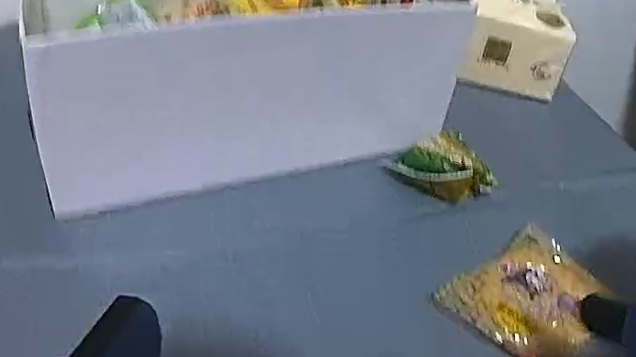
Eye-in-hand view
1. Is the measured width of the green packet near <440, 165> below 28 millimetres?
no
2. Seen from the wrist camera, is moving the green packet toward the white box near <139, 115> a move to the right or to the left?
left
